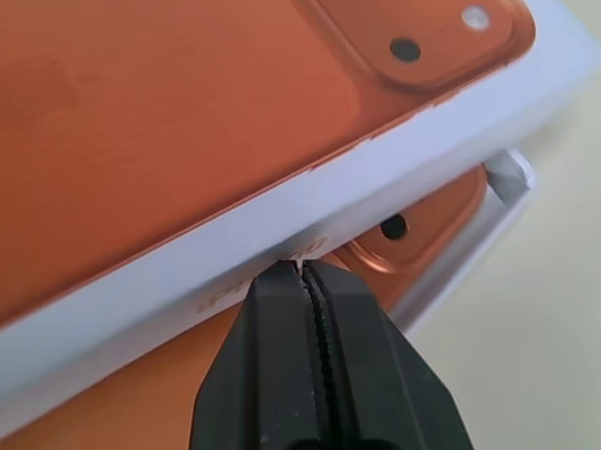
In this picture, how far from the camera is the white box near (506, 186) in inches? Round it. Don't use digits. six inches
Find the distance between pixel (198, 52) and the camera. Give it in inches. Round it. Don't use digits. four inches
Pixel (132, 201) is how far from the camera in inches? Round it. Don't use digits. four inches
